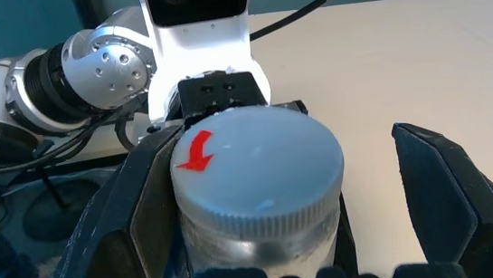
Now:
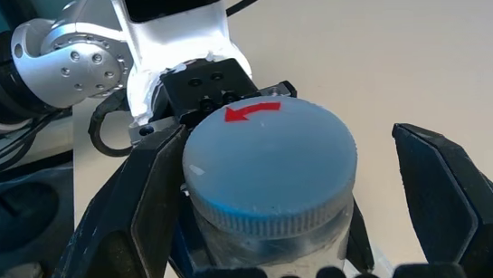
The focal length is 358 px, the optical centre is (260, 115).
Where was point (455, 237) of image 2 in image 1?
on the gripper
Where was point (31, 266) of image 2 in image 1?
hidden
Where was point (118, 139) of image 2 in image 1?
hidden
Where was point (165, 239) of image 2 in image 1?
on the gripper
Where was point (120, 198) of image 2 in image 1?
on the gripper
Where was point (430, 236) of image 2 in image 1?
on the gripper
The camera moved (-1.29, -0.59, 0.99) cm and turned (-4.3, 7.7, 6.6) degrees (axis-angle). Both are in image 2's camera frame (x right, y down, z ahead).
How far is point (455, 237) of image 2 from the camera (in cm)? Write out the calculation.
Same point in image 1: it moves with the camera, so can't triangulate
Depth ≈ 8.5 cm
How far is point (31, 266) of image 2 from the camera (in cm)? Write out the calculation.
Same point in image 1: hidden, so can't triangulate
Depth ≈ 89.1 cm
